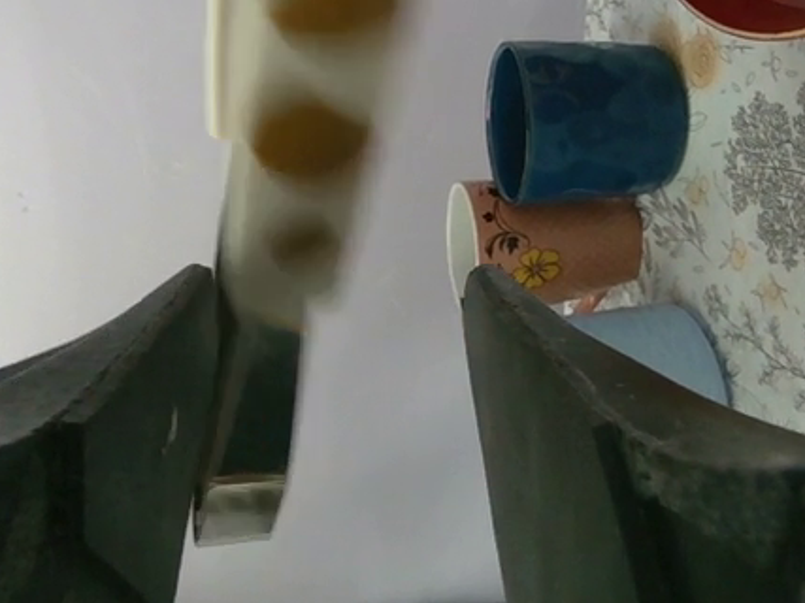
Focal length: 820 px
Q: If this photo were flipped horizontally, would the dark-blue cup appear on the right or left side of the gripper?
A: left
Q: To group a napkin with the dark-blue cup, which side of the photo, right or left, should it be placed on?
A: right
